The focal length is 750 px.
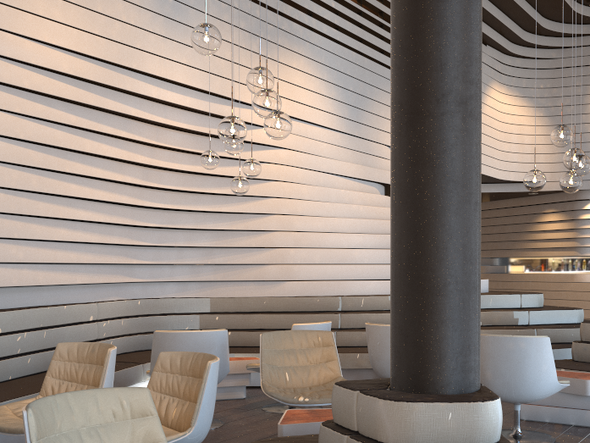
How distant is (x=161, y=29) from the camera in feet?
22.0

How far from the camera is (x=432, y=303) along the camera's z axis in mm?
2941

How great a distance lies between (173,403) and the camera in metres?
3.96

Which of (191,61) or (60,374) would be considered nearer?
(60,374)

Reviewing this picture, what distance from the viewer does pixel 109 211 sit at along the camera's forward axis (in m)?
6.71

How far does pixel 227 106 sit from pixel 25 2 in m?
2.35

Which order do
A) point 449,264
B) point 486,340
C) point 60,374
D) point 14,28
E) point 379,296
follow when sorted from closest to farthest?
point 449,264 < point 60,374 < point 486,340 < point 14,28 < point 379,296

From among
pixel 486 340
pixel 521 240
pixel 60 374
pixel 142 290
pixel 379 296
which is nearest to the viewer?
pixel 60 374

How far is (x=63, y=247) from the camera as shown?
20.4 ft

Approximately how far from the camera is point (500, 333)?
8.00 metres

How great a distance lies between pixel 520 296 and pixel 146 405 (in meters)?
6.67

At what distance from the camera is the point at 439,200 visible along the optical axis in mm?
2964

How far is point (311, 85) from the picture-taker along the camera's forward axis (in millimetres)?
8723

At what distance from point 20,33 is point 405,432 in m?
4.21

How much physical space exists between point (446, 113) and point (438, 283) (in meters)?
0.67

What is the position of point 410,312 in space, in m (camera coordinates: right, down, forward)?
(0.47, 0.37, 2.98)

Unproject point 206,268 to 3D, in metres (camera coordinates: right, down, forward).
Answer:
(-0.95, 0.50, 7.98)

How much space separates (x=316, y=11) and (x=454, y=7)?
6063 millimetres

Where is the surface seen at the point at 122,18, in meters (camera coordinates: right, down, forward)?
(-1.41, -1.65, 6.34)

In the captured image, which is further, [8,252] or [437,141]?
[8,252]

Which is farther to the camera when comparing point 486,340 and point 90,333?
point 90,333

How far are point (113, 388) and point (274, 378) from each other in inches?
96.6

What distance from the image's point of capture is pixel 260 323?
26.1 ft
